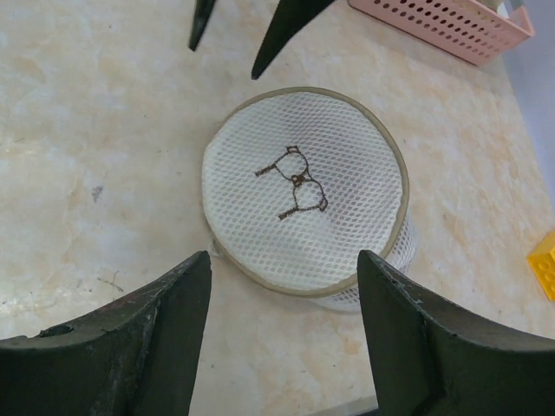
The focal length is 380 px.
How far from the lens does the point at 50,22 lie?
0.288 m

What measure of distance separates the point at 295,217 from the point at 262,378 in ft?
0.389

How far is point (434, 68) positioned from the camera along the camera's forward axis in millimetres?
529

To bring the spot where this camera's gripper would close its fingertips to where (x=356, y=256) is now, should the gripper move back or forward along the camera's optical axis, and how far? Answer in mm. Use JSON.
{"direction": "forward", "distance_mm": 114}

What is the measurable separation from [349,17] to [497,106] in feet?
0.959

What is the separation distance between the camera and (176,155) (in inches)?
11.76

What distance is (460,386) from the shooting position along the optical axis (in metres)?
0.060

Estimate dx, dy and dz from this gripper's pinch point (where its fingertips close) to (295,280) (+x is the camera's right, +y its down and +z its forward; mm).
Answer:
(10, 29, 112)

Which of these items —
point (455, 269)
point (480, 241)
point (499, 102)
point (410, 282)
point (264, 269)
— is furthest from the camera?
point (499, 102)

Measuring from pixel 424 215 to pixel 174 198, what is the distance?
0.896 feet

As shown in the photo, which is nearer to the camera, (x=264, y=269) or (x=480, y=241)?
(x=264, y=269)

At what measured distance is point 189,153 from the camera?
0.304 m

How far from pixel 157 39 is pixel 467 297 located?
0.403 meters

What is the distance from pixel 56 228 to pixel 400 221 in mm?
231

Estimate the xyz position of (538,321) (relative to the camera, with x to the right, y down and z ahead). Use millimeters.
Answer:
(326, 142, 447)

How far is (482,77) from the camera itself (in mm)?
589

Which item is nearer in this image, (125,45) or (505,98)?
(125,45)

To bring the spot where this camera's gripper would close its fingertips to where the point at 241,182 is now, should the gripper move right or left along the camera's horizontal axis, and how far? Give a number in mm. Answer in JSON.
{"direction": "left", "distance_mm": 29}

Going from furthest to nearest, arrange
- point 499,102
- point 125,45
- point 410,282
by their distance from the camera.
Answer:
point 499,102, point 125,45, point 410,282

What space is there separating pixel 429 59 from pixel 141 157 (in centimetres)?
44.1

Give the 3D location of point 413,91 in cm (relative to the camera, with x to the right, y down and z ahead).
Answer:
(17.8, -15.3, 48.3)

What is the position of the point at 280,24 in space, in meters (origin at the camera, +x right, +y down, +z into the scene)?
(0.002, -0.100, 0.206)

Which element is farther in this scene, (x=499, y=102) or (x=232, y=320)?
(x=499, y=102)

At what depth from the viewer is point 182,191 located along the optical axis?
291mm

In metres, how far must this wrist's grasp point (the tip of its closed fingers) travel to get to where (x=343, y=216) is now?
0.133

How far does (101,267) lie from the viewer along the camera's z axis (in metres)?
0.247

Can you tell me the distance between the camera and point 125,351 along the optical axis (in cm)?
7.3
